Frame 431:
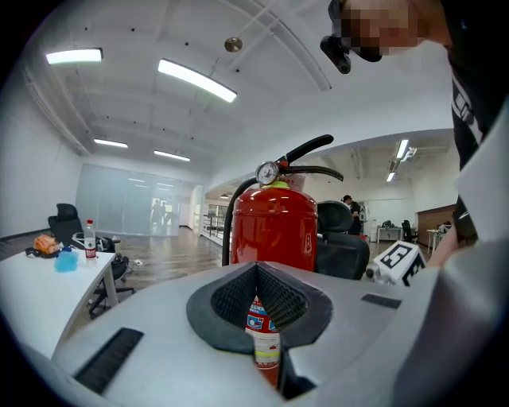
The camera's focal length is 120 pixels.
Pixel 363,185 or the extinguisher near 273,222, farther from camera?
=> pixel 363,185
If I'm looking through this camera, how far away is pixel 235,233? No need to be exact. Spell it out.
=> sixteen centimetres
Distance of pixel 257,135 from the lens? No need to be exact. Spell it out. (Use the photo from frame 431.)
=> two hundred ninety-nine centimetres
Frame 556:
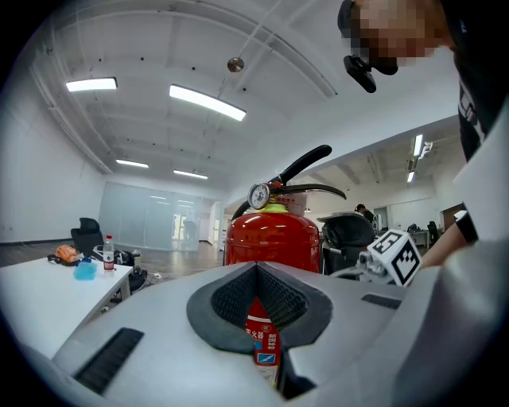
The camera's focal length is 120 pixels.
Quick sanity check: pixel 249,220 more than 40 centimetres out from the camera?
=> no
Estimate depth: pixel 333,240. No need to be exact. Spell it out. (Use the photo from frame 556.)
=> fifty-two centimetres
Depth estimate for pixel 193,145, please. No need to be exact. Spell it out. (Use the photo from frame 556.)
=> three hundred seventy-one centimetres
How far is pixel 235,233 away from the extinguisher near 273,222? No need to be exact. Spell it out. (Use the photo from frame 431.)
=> six centimetres
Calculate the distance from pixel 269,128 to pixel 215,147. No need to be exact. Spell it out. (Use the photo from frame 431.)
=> two hundred sixty-nine centimetres
